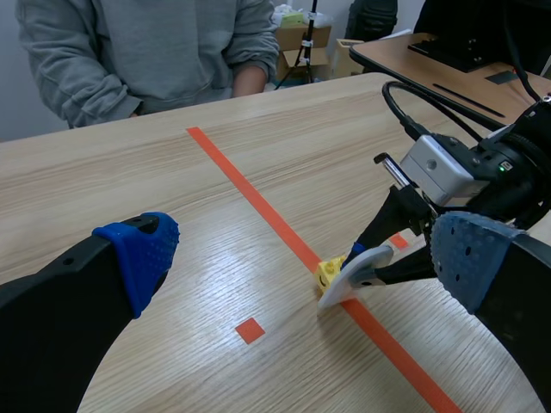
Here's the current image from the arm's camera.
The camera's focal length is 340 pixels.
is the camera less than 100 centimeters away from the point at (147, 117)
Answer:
yep
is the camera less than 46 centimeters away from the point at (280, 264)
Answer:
yep
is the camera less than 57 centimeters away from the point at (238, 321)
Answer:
yep
